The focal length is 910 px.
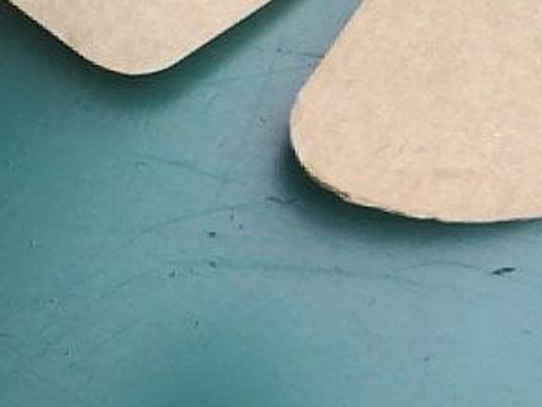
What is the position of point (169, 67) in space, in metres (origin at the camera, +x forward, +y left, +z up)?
(0.263, 0.029, 0.039)

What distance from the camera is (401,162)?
25.5 cm

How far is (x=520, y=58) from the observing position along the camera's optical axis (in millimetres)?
263

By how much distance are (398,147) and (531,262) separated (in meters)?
0.050

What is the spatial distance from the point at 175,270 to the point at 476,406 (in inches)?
3.58

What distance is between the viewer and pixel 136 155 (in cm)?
25.9

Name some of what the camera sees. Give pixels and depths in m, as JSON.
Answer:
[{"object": "box", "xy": [509, 91], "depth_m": 0.261}]

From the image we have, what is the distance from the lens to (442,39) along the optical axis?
0.861ft

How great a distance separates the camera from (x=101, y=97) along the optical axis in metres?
0.261

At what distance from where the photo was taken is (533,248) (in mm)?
261

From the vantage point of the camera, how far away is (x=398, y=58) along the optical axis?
26.1cm

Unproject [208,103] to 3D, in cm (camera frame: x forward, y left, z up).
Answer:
(26.2, 1.8, 2.8)

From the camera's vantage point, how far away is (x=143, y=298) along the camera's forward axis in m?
0.253

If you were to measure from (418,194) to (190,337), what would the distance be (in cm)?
7.4

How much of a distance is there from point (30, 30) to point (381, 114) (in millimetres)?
102
